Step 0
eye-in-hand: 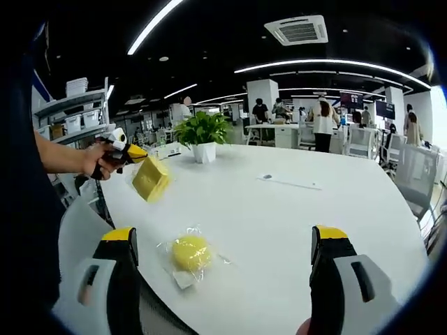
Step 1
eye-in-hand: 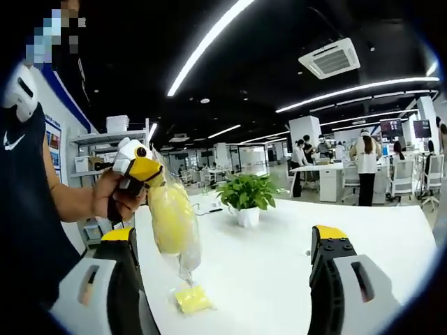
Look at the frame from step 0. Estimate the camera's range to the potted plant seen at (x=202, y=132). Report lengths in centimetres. Seen from the camera, the potted plant seen at (x=202, y=132) lies at a depth of 85.0 centimetres.
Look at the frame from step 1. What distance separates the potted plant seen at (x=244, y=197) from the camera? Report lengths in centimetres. The camera sees the potted plant seen at (x=244, y=197) at a depth of 73.0 centimetres.
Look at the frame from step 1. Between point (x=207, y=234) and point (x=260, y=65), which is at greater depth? Of the pair point (x=207, y=234) and point (x=260, y=65), the one farther out is point (x=260, y=65).
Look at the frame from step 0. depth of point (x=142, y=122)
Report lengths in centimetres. The depth of point (x=142, y=122) is 537.0 centimetres.
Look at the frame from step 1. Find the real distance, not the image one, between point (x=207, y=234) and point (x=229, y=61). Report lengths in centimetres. The distance from point (x=207, y=234) to point (x=229, y=61) is 251.6 centimetres.
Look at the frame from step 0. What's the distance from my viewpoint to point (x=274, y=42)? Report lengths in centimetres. The distance between the lens and point (x=274, y=42) is 228.9 centimetres.
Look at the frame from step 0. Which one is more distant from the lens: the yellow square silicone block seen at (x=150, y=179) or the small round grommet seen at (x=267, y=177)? Comparing the yellow square silicone block seen at (x=150, y=179) with the small round grommet seen at (x=267, y=177), the object at greater depth is the small round grommet.
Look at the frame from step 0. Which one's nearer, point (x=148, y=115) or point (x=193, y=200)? Of the two, point (x=148, y=115) and point (x=193, y=200), the one nearest the camera is point (x=193, y=200).
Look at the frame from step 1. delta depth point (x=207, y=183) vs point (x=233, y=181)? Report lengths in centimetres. Relative to the camera, point (x=207, y=183) is deeper than point (x=233, y=181) by 516.6 centimetres.
